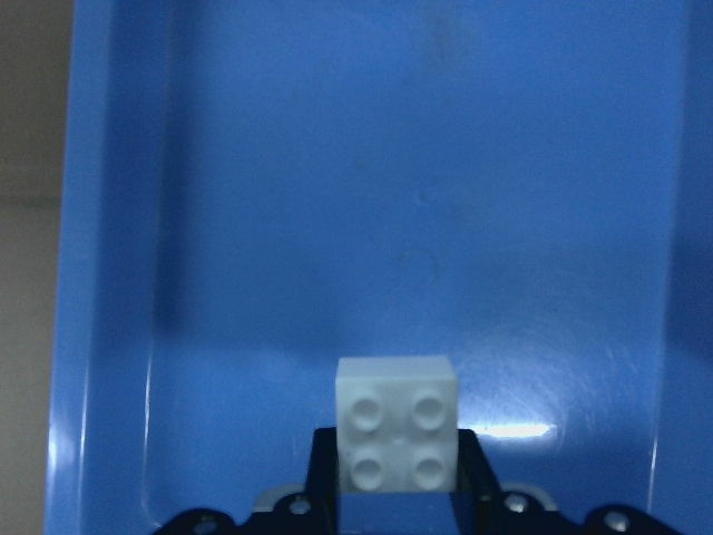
For the block @ (397,401), the width is 32 millimetres.
The estimated depth of the block @ (397,401) from the camera is 139 millimetres.
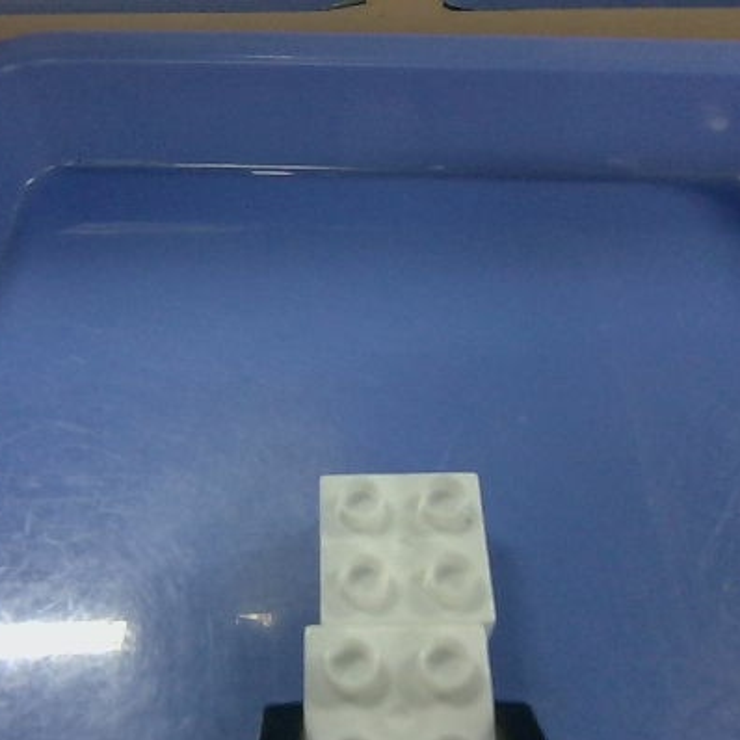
The estimated depth of the block @ (406,558) from the camera is 163 millimetres.
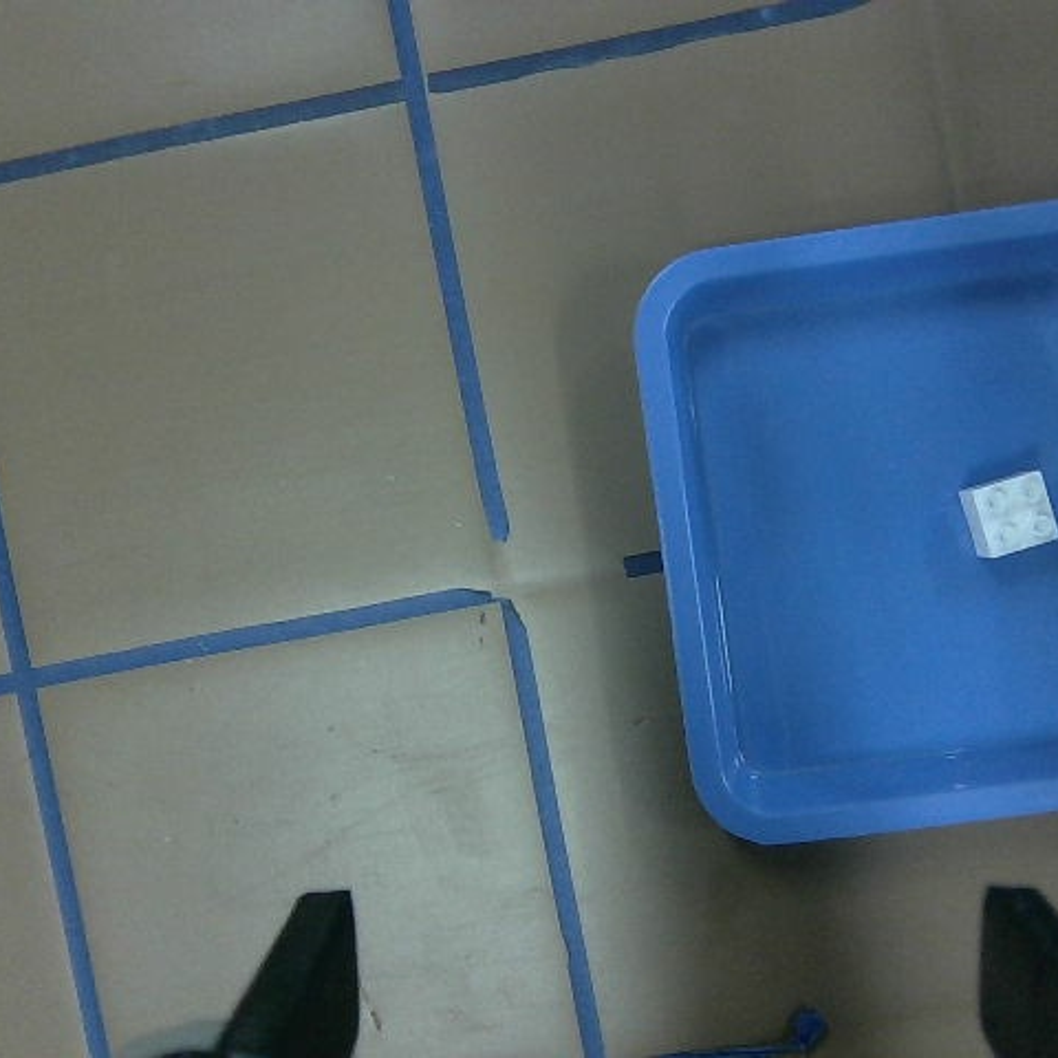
The estimated depth of the block @ (1008,512) from the camera is 457 millimetres.
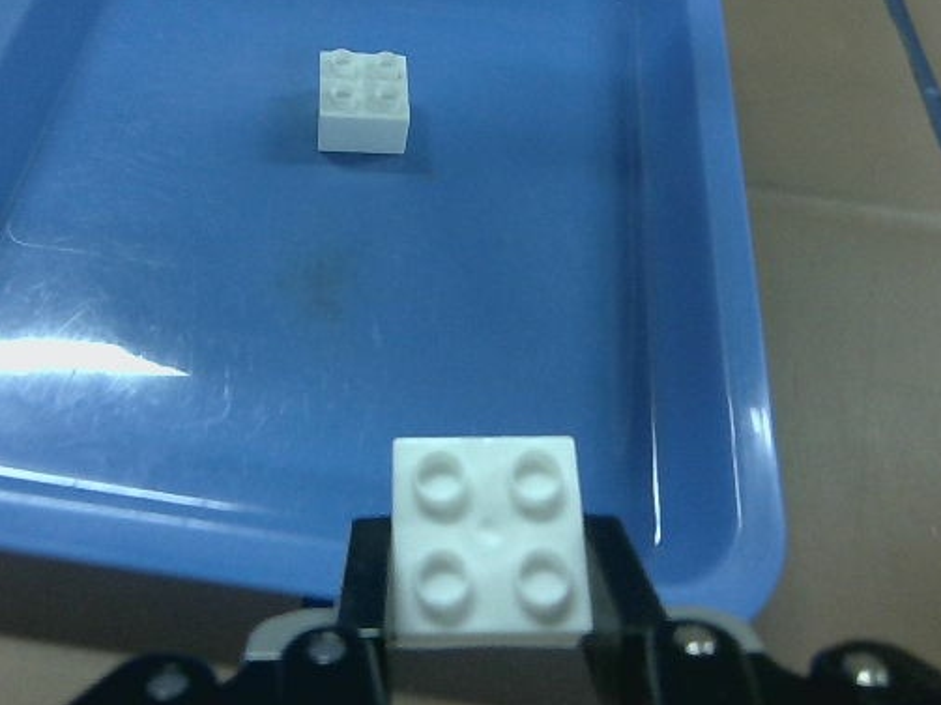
The estimated depth of the block @ (489,556) from the camera is 144 millimetres.
